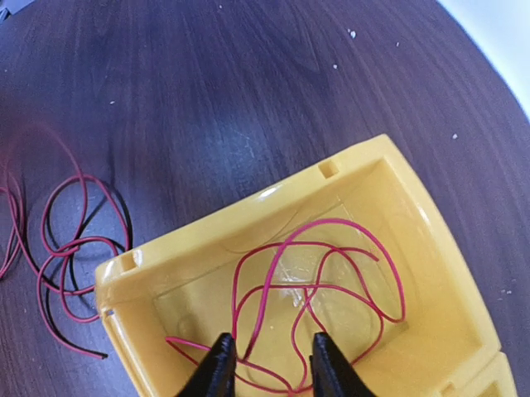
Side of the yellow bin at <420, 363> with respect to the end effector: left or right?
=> I'm going with right.
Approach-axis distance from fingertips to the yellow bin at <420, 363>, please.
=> 5 mm.
